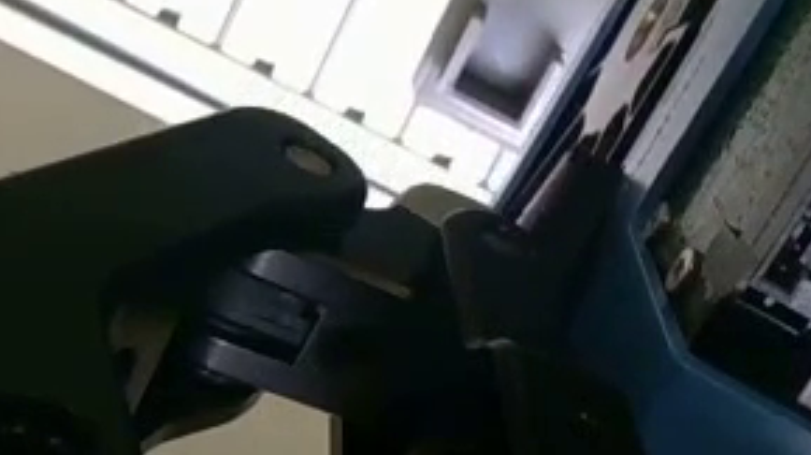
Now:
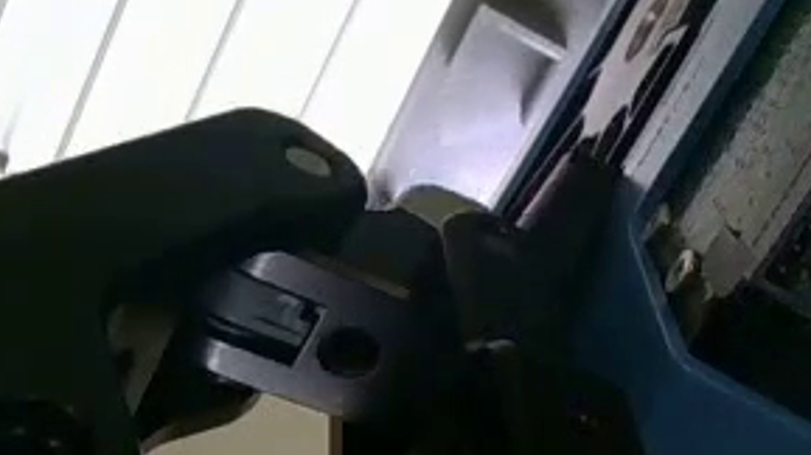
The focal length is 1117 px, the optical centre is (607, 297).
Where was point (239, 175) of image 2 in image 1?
on the gripper
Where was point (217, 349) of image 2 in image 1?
on the gripper
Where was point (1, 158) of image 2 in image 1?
out of view
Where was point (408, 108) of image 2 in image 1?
out of view
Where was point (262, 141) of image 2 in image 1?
on the gripper
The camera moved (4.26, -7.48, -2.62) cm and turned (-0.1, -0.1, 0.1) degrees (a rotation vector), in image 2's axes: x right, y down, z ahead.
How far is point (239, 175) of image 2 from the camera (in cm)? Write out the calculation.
Match in image 1: it moves with the camera, so can't triangulate
Depth by eye ≈ 10.5 cm
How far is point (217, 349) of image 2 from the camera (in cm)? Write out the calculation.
Match in image 1: it moves with the camera, so can't triangulate
Depth by eye ≈ 10.7 cm
